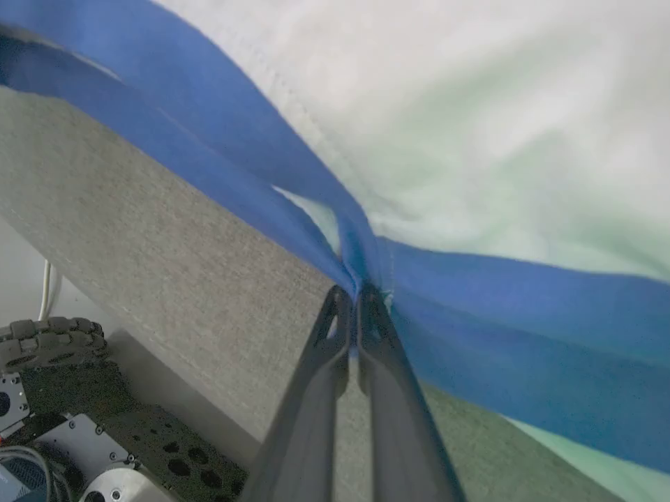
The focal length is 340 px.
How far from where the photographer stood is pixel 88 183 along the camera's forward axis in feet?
0.46

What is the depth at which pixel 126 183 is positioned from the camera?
13.6 cm

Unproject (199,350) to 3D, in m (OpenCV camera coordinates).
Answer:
(-0.048, 0.036, 0.126)

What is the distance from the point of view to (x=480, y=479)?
100 mm

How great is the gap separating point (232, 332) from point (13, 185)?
0.408 ft

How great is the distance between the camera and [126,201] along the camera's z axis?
5.34 inches

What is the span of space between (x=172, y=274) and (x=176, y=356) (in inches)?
1.20

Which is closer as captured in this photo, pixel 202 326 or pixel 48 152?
pixel 202 326

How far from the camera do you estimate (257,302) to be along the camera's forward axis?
121 millimetres

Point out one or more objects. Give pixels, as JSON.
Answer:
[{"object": "neckline band", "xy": [224, 132]}]

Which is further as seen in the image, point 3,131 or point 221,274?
point 3,131

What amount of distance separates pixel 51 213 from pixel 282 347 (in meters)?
0.12

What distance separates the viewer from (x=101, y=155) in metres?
0.14

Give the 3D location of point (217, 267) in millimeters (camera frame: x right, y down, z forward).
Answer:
(-42, 6, 125)

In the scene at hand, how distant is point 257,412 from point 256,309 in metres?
0.04

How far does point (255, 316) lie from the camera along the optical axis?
4.74 inches

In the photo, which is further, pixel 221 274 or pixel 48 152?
pixel 48 152

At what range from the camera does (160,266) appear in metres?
0.13
